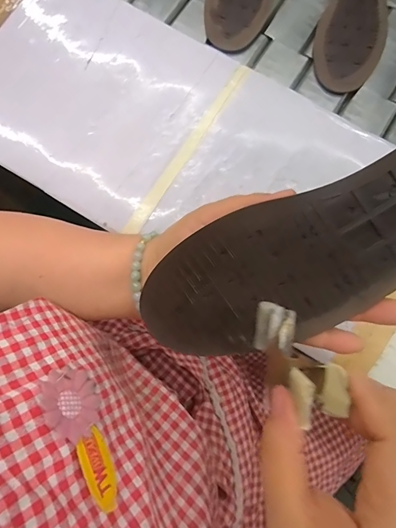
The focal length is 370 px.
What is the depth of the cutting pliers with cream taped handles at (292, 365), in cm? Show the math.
Endpoints: (258, 305), (348, 417)
True size: about 8.2 cm
Apparent size = sqrt((348 - 258)^2 + (417 - 305)^2) = 144 px
Depth = focal length * true size / apparent size = 370 * 8.2 / 144 = 21.1 cm
